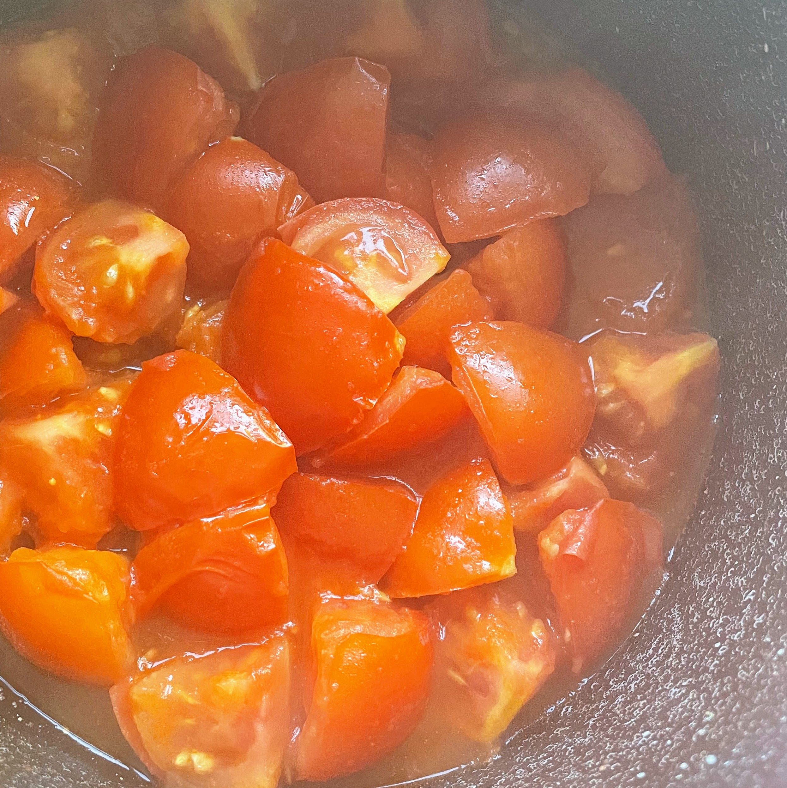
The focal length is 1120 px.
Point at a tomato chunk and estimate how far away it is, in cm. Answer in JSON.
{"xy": [306, 344], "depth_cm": 24.4}
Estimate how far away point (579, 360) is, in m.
0.27
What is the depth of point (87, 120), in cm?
26.3
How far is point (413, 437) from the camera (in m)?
0.25
